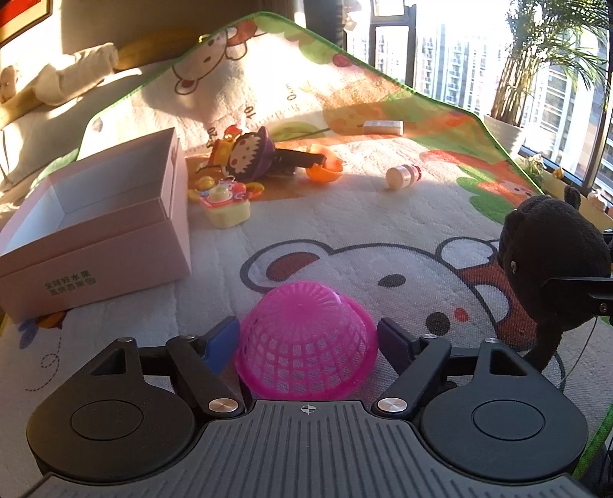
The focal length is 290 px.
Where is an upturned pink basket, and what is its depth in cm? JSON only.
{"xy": [306, 341], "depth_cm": 12.1}
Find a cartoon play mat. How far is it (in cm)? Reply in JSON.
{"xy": [345, 237], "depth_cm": 24.1}
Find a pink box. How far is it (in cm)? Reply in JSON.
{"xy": [115, 214], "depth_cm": 14.8}
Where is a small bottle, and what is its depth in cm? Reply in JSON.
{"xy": [402, 176], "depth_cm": 29.9}
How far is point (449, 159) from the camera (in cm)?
40.1
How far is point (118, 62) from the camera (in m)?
0.765
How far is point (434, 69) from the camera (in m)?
2.184
